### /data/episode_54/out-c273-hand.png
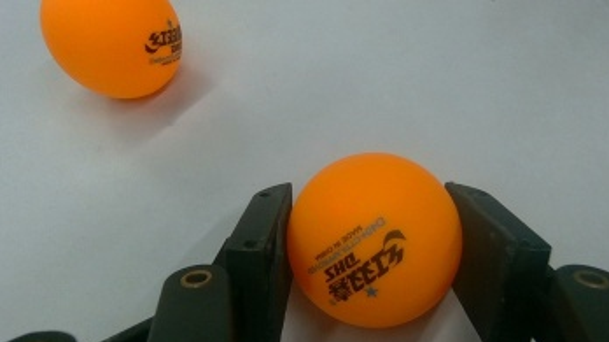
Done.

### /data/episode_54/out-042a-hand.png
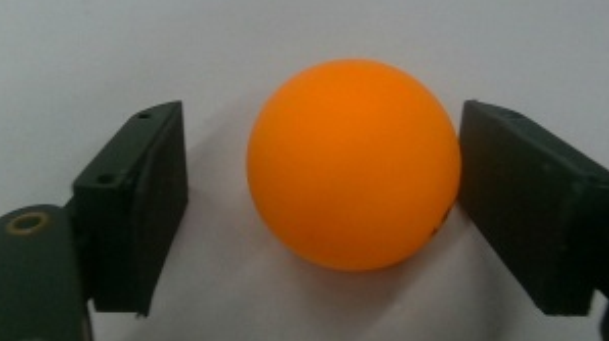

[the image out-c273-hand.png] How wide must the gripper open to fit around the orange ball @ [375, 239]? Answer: About 33 millimeters.
